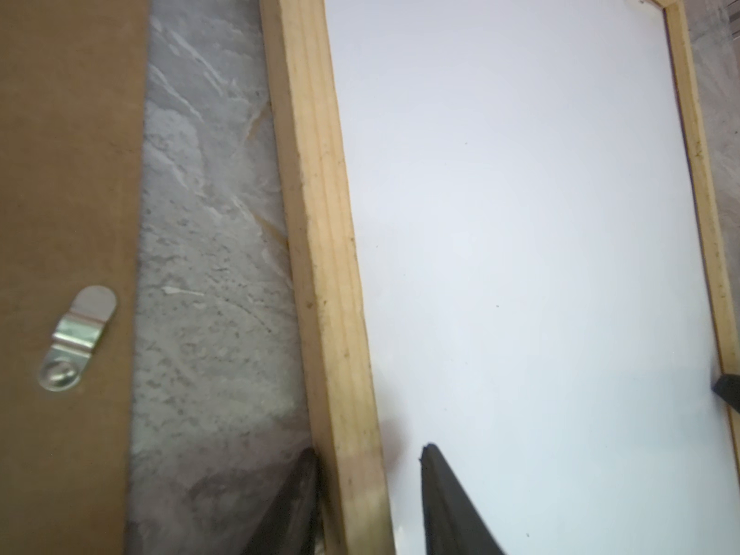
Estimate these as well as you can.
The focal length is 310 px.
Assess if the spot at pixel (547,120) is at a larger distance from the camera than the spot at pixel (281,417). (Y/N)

Y.

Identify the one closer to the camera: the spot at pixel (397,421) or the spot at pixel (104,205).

Looks like the spot at pixel (104,205).

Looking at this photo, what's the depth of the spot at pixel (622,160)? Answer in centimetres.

The camera is 19.8 cm from the spot at pixel (622,160).

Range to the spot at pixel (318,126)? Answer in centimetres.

It's roughly 9.1 cm from the lens.

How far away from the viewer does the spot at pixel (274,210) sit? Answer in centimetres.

Depth: 10.2 cm.

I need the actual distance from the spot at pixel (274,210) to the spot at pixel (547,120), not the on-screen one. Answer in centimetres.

About 14.8 cm apart.

